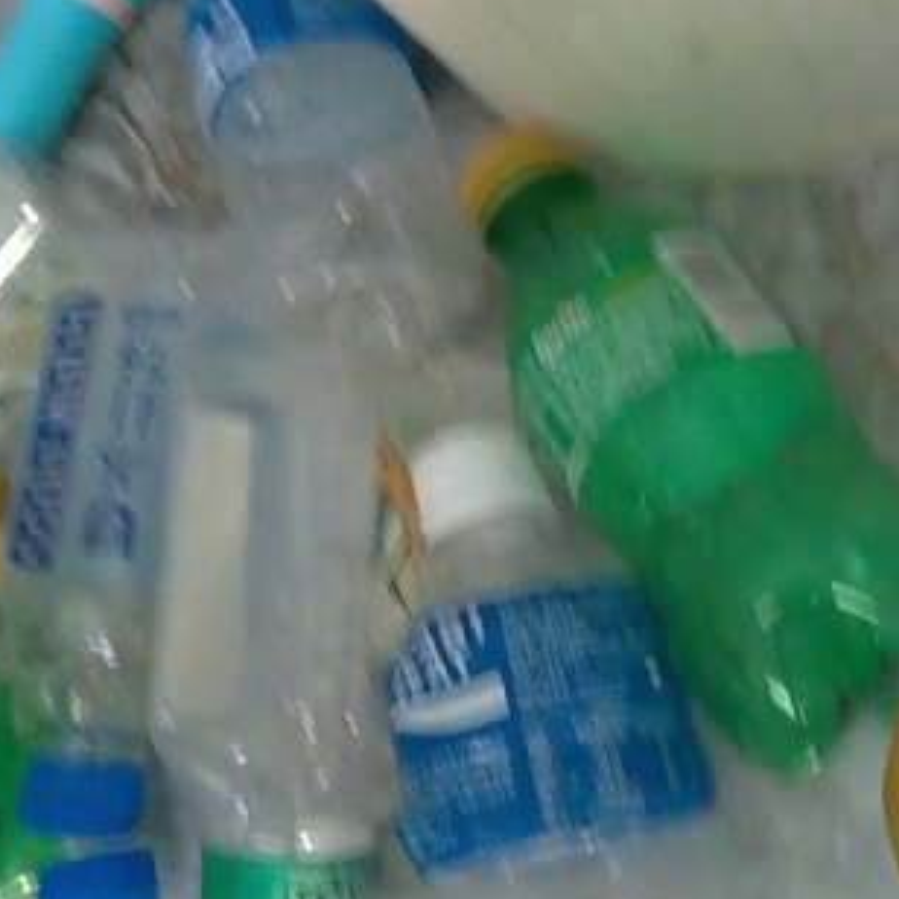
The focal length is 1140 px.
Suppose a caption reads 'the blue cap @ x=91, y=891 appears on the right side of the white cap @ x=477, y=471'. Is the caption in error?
yes

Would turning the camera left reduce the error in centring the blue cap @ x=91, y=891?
yes

